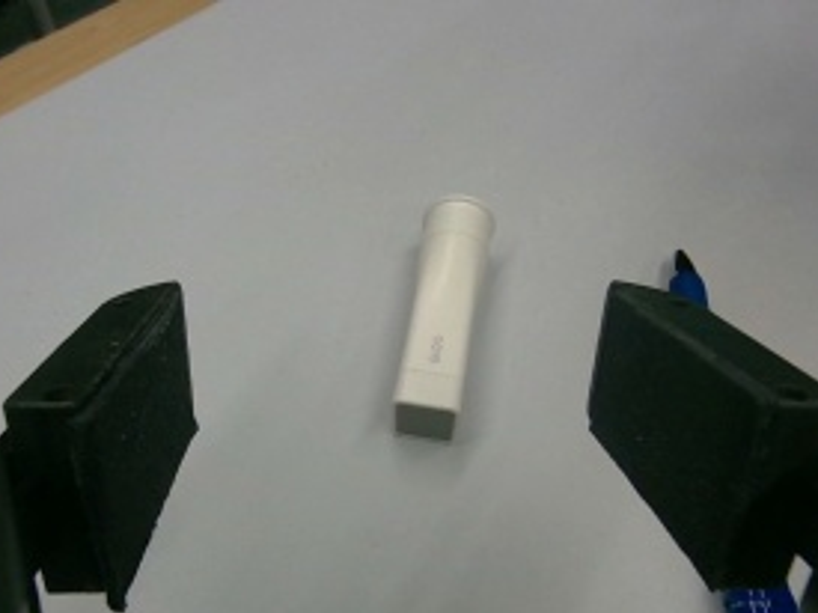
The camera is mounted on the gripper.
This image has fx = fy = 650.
From where this photo was taken, how far away is the tube? Report lengths in millimetres. Leave out the unit.
=> 202
What's the grasp width for the tube? Report lengths in millimetres. Leave out the unit.
=> 19
